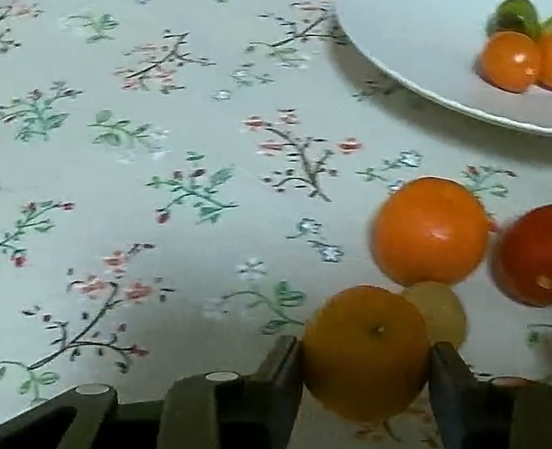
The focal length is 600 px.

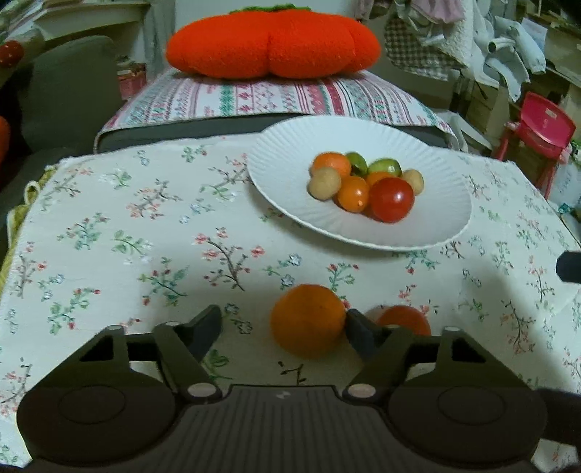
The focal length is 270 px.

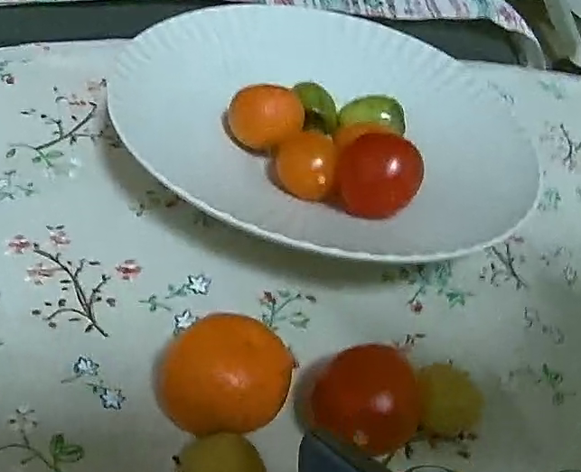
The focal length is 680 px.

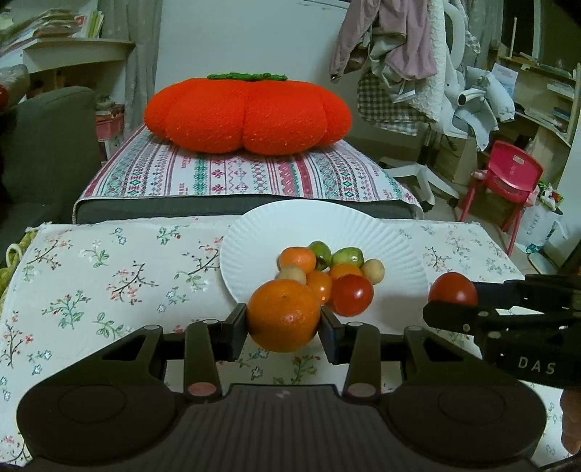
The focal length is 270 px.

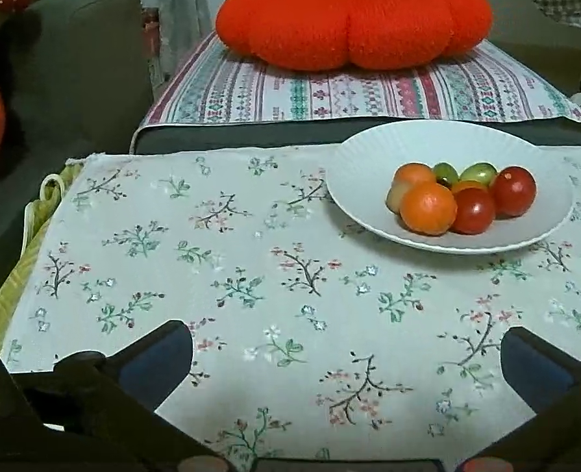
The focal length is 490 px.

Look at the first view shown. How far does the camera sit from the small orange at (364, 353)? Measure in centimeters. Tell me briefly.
The small orange at (364, 353) sits about 14.2 cm away.
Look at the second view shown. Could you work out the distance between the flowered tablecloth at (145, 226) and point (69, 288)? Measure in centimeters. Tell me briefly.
Roughly 9.0 cm in a straight line.
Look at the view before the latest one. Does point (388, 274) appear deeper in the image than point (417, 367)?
Yes.
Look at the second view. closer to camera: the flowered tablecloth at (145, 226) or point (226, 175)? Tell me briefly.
Should be the flowered tablecloth at (145, 226).
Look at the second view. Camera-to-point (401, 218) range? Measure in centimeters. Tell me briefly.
Depth: 20.7 cm.
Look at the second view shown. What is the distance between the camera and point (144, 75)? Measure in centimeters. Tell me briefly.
It's 126.8 cm away.
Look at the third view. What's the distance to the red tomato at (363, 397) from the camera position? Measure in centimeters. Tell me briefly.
I'd say 21.4 cm.
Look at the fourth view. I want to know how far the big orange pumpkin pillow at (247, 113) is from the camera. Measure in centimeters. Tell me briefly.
Approximately 33.1 cm.
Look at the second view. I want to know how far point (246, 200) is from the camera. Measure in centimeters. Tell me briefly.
I'd say 24.6 cm.
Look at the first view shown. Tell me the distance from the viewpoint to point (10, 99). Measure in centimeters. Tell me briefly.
30.8 cm from the camera.
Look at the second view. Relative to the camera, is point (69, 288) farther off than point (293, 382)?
Yes.
